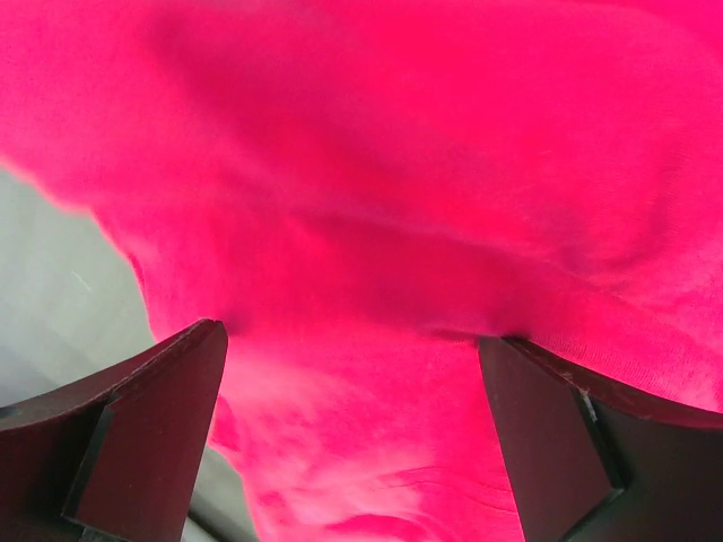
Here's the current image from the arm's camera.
camera range to point <250, 444>: 19 cm
camera-nearest of point <346, 230> and point <632, 233>: Point <632, 233>
Distance (point <334, 127>, point <691, 365>): 12 cm
nearer of point <691, 365> and point <84, 385>: Point <84, 385>
point <450, 157> distance from lens: 12 cm
point <334, 127> depth: 13 cm
